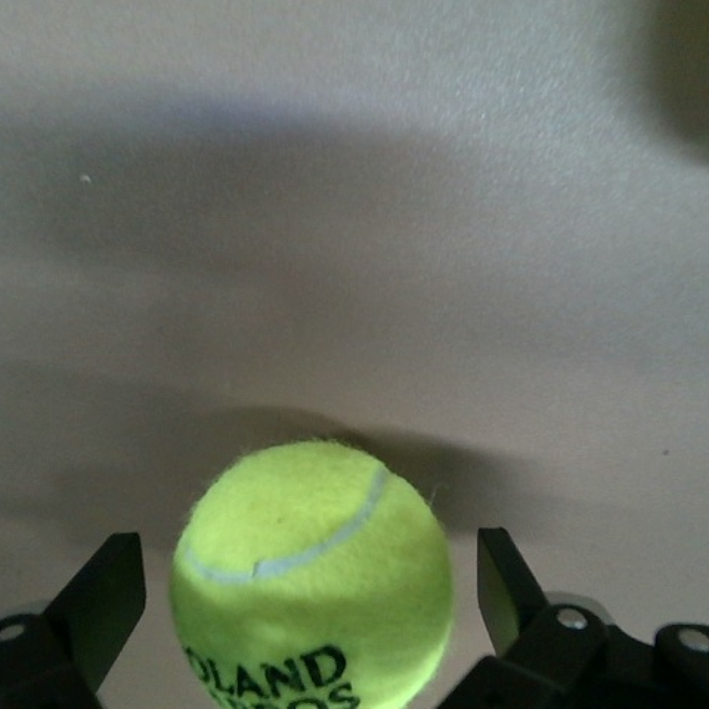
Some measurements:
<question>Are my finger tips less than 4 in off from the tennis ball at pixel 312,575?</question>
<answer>yes</answer>
